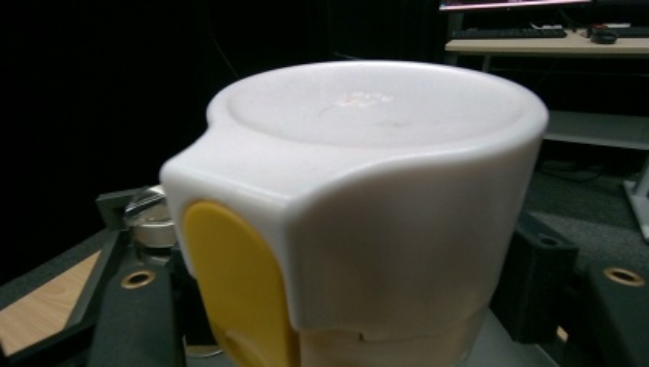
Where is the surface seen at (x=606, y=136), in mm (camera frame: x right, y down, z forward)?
(1613, -265, 1882)

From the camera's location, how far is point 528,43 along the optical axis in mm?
1298

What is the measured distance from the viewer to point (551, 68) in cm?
198.2

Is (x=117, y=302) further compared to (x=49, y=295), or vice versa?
(x=49, y=295)

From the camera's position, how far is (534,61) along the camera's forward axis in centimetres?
203.4

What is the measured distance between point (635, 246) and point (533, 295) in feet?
7.264

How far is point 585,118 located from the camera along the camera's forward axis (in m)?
2.031

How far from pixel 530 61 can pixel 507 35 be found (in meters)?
0.814

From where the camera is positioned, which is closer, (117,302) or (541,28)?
(117,302)

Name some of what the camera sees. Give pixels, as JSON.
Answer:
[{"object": "container", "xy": [368, 199]}]

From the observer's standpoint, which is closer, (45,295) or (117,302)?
(117,302)

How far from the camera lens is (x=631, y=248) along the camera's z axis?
5.416ft

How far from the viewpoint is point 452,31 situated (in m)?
1.570

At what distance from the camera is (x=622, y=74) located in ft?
6.071

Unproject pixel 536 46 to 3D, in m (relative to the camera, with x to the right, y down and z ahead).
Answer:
(0.801, -0.516, 1.245)

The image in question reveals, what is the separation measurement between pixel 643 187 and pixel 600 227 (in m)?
0.493

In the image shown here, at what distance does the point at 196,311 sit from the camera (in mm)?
73

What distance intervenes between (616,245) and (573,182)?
613 mm
